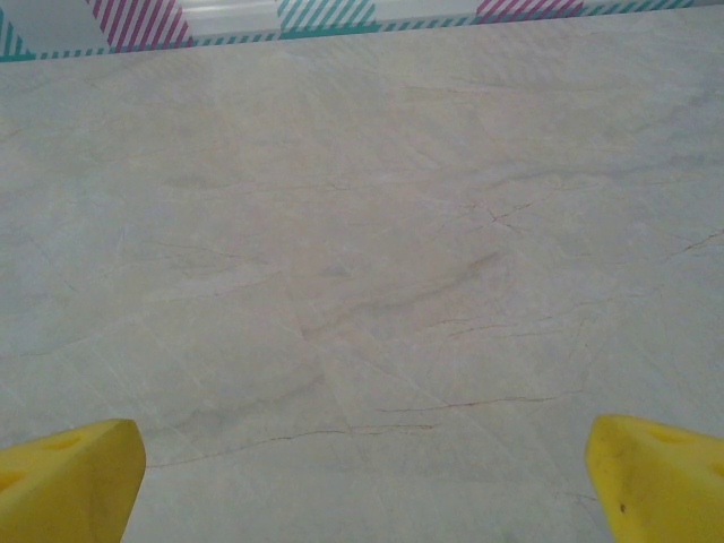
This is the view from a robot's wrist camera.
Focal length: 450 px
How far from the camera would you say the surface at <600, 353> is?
~16.8 cm
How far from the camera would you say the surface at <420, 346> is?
~17.9 cm
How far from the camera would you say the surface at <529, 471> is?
~14.5 cm
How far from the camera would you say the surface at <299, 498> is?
~14.8 cm
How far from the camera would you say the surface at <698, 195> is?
~21.3 cm
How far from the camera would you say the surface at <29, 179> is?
~28.5 cm
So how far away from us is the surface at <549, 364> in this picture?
~16.8 cm
